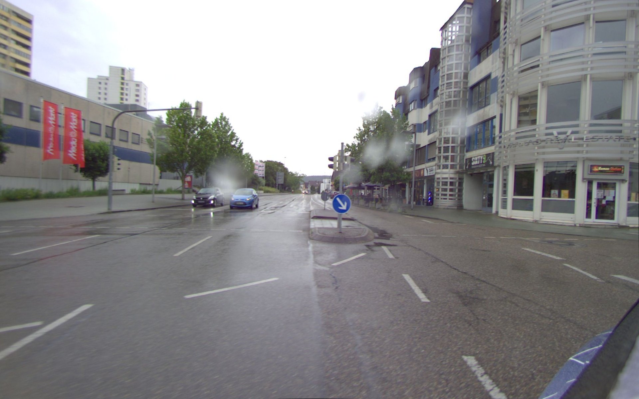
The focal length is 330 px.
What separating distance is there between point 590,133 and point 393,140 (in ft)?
53.9

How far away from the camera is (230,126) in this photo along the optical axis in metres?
45.8

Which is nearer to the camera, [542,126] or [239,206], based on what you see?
[542,126]

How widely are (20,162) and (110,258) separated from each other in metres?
35.8

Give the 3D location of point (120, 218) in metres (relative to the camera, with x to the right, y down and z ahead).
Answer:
(-9.15, 1.04, 15.54)

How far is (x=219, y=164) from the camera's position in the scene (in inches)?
1758

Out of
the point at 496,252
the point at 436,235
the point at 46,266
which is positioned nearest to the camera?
the point at 46,266

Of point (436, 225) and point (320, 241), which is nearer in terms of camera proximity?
point (320, 241)

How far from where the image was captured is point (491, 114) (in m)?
25.2

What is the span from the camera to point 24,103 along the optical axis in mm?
32505

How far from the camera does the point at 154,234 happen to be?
10.5 m

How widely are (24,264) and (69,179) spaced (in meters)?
38.9

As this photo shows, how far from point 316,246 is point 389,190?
168ft

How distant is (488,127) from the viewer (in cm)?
2876

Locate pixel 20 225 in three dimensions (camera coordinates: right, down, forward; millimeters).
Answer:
(-11272, 1107, 12620)

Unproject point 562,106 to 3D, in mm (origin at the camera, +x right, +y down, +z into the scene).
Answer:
(15886, -5522, 21251)

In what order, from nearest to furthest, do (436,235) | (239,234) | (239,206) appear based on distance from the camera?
(239,234)
(436,235)
(239,206)

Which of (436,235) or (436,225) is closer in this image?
(436,235)

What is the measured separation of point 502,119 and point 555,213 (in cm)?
876

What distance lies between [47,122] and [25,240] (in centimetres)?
2565

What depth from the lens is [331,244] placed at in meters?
9.07

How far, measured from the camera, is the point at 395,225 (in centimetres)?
1489

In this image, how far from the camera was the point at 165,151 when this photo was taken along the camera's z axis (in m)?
30.8
